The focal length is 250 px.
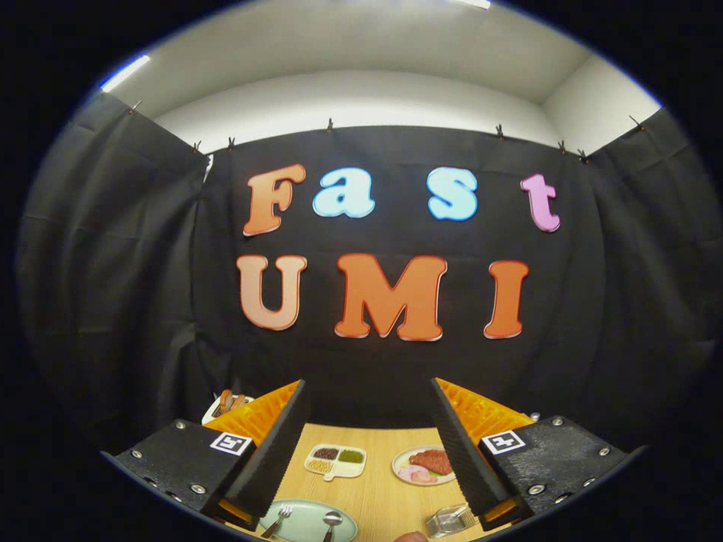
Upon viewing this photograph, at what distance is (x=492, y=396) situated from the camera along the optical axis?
2.367 ft

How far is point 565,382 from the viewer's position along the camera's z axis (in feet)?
2.203

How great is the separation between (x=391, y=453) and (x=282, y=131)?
5.207 ft

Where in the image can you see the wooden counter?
(380, 481)

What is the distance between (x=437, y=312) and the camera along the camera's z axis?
76.7cm

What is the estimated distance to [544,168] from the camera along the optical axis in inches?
29.51

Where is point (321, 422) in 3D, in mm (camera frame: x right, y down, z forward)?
(-165, 676, 782)

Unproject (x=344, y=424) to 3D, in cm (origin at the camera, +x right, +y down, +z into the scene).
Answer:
(-7.2, 66.9, 77.0)

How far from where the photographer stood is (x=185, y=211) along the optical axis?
33.95 inches

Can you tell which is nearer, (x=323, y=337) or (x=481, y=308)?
(x=481, y=308)

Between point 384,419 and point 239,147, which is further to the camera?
point 239,147

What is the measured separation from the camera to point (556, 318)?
0.708 meters

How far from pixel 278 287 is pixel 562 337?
1.119 m

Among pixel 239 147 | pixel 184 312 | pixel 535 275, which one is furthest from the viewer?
pixel 239 147

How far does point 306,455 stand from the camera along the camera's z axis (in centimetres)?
49.5

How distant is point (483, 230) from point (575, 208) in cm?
50.9

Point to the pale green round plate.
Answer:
[309, 523]

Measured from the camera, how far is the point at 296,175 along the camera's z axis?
2.889 feet

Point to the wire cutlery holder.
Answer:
[449, 520]

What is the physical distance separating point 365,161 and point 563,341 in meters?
1.123
